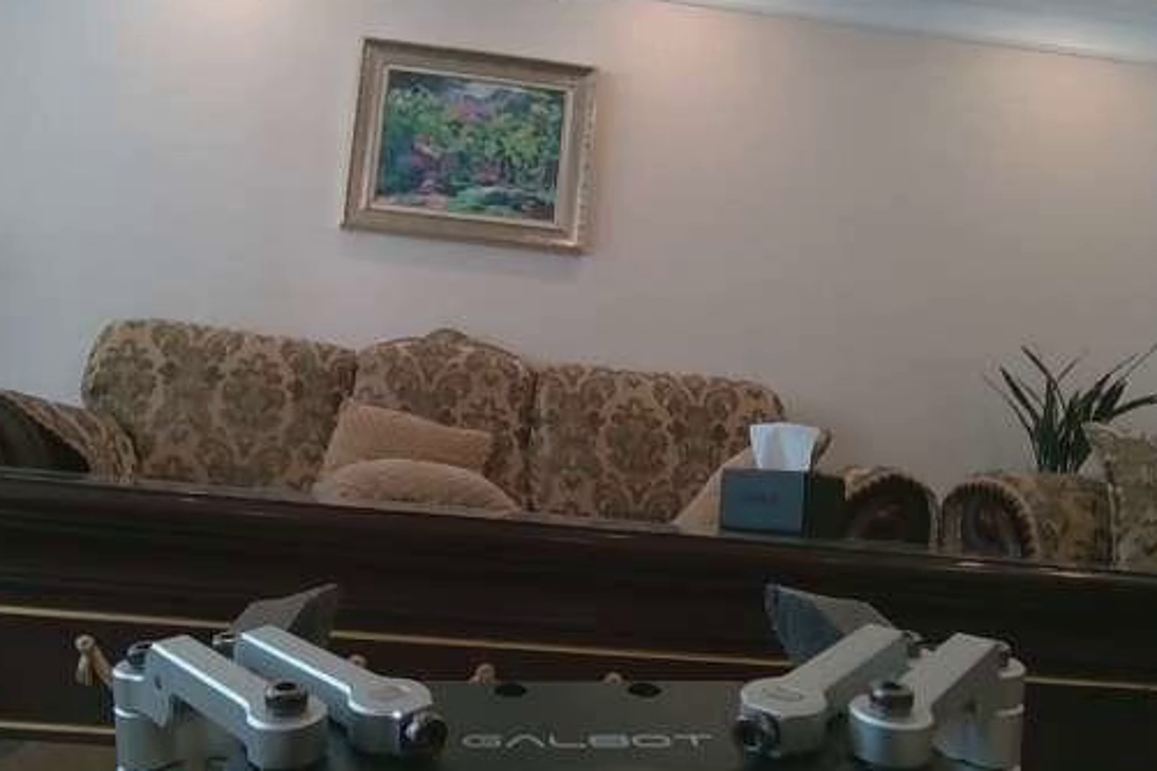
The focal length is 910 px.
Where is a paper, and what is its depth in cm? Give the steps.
Location: (781, 446)
Endpoints: (751, 446), (814, 446)
Apparent size = 814 − 751 = 63 px
Real size ≈ 8.7 cm
Depth = focal length × real size / apparent size = 910 × 8.7 / 63 = 125.7 cm
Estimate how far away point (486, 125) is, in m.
3.043
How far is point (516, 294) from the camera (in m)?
3.001
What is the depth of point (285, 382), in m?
2.598
